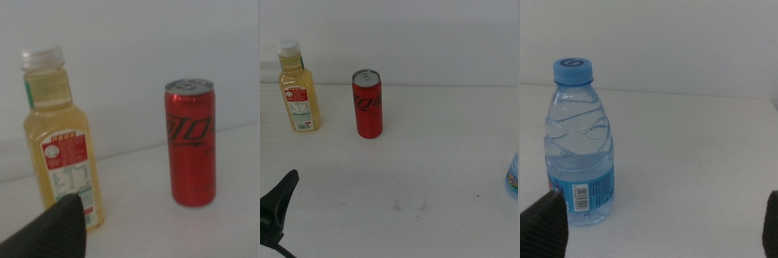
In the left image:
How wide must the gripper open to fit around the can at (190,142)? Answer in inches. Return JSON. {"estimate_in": 2.1}
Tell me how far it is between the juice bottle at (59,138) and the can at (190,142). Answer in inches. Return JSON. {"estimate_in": 5.3}
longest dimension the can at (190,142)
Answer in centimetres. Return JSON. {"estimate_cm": 15.3}
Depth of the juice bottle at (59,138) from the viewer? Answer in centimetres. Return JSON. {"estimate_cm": 31.8}
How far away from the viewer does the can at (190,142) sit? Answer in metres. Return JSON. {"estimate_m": 0.358}
